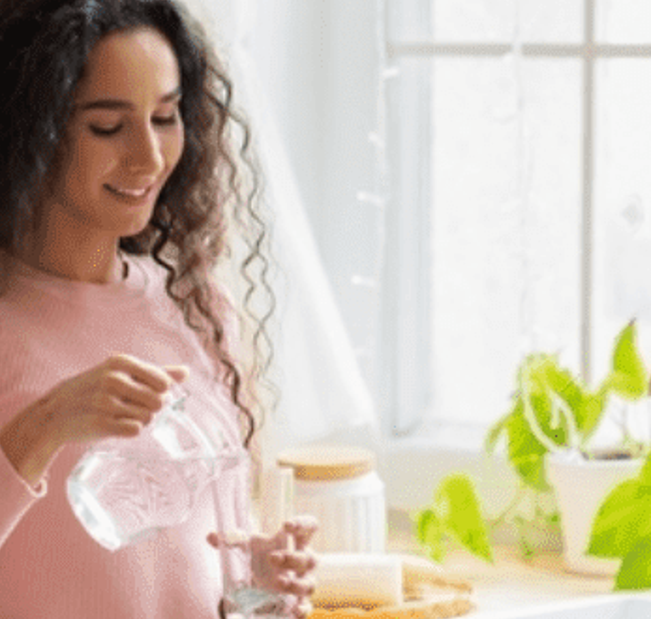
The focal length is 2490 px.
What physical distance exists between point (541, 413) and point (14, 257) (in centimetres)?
111

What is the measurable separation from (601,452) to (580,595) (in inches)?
10.4

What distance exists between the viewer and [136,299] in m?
2.32

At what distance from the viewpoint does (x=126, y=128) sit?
2.21 m

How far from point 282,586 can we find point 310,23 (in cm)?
147

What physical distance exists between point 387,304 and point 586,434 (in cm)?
45

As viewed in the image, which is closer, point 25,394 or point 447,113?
point 25,394

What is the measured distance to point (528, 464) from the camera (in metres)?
3.21

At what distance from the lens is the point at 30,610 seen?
2.20 meters

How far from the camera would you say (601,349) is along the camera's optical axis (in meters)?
3.31

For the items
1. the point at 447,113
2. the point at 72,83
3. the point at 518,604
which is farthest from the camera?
the point at 447,113

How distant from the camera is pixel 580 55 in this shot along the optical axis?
3.28 metres

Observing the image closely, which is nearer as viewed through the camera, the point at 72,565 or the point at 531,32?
the point at 72,565

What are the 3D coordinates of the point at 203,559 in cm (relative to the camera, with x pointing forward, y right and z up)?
(227, -11, -23)

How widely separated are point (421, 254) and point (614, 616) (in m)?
0.77

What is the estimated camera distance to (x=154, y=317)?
233 centimetres

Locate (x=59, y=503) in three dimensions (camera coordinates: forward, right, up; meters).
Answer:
(2.20, -0.24, -0.17)

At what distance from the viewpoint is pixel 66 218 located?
226cm

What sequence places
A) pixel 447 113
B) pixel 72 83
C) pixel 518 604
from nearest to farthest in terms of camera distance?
pixel 72 83
pixel 518 604
pixel 447 113

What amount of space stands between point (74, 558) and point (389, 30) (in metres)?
1.48

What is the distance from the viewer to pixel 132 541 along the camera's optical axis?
2093mm

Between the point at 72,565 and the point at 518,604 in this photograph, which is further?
the point at 518,604

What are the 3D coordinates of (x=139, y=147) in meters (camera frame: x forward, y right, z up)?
(2.20, -0.16, 0.14)
